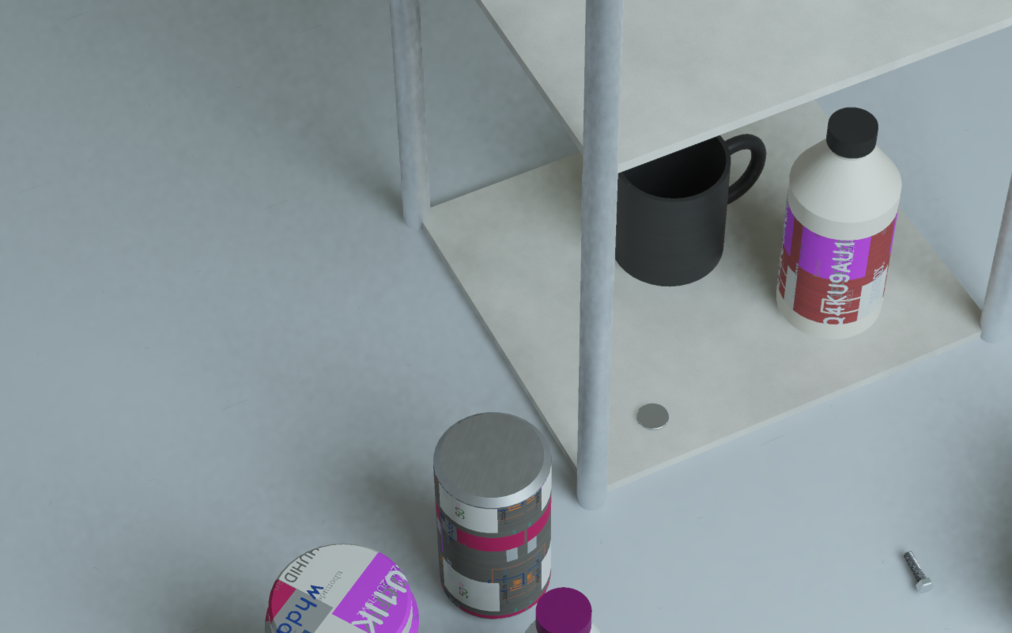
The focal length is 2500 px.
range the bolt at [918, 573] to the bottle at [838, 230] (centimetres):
21
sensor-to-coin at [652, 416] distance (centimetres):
155
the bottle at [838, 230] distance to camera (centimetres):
151
